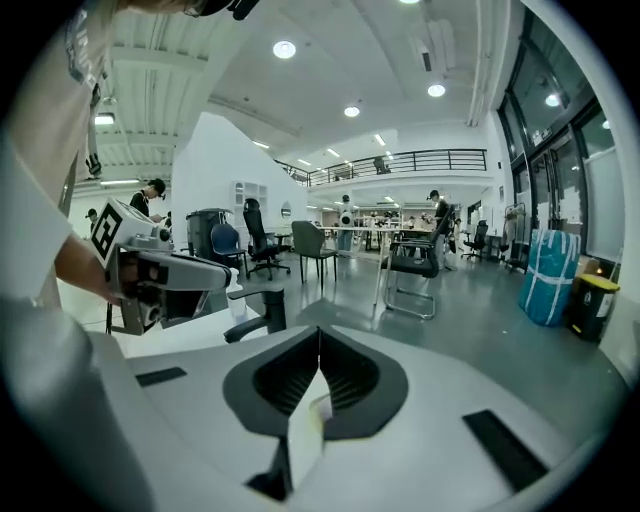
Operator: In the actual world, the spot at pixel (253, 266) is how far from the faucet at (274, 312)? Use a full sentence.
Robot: The vector from the spot at pixel (253, 266) to the faucet at (274, 312) has a length of 276cm.
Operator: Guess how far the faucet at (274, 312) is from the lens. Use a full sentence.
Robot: In camera coordinates, the faucet at (274, 312) has a depth of 26cm.
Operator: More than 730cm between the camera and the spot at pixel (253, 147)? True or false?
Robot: False
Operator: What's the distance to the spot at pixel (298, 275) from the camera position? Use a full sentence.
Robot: In this image, the depth of the spot at pixel (298, 275) is roughly 237cm.
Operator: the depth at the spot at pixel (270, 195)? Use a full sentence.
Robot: The distance from the camera to the spot at pixel (270, 195) comes out to 425cm.
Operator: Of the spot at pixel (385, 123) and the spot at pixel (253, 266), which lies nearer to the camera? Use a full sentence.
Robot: Out of the spot at pixel (385, 123) and the spot at pixel (253, 266), closest to the camera is the spot at pixel (253, 266).
